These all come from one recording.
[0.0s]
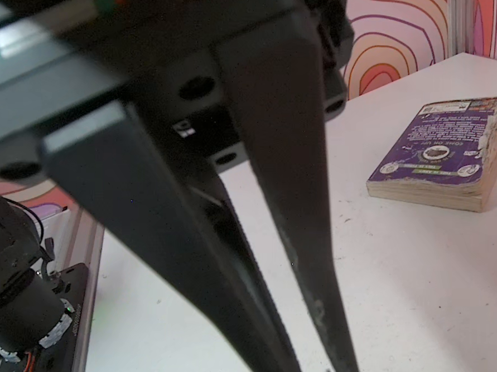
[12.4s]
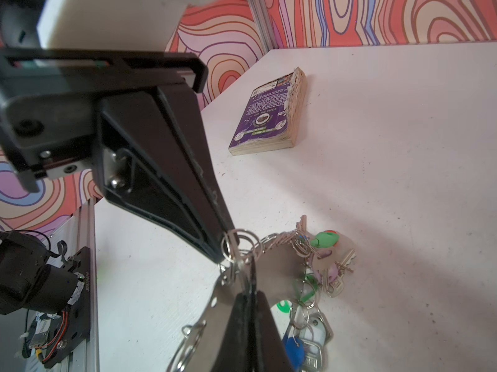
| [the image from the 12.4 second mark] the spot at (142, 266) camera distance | 13.8 inches |
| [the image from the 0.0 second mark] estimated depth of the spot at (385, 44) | 27.9 inches |
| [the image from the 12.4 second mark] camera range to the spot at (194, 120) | 4.1 inches |
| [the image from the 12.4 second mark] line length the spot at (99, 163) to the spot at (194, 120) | 2.0 inches |
